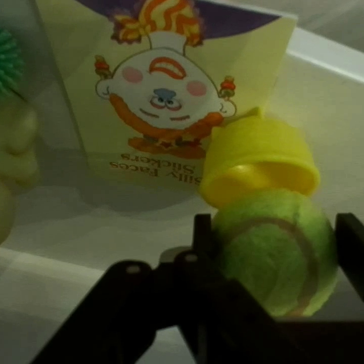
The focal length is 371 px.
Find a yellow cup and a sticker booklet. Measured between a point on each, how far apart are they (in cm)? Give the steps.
Yellow cup: at (259, 152), depth ≈ 16.2 cm
Sticker booklet: at (165, 101), depth ≈ 18.8 cm
Offset in the image plane ≈ 5.2 cm
Depth offset = 18.8 - 16.2 = 2.6 cm
Straight-line distance = √(offset in the image plane² + depth offset²) = √(5.2² + 2.6²) = 5.8 cm
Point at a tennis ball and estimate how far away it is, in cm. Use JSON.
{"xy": [275, 252], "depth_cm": 13.8}
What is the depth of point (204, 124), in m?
0.201
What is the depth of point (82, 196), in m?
0.302
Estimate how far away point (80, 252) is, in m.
0.434
